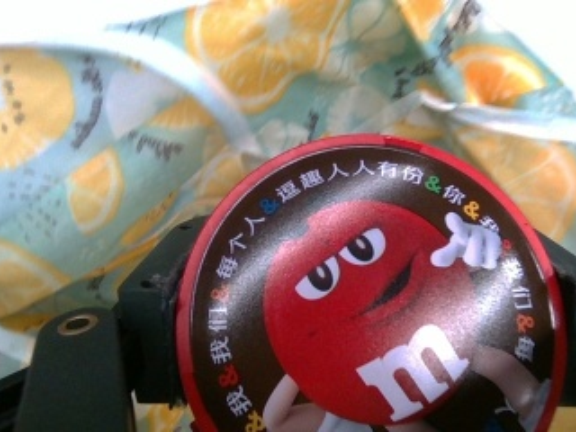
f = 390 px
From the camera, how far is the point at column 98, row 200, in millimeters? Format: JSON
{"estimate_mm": 122}

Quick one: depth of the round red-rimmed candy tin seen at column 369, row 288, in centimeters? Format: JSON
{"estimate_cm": 6.8}

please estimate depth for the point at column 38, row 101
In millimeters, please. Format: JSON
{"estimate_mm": 128}

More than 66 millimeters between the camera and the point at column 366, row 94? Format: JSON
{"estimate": true}

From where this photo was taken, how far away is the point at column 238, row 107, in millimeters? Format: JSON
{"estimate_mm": 116}

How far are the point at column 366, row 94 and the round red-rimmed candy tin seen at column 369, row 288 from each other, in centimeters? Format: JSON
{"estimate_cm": 11.2}

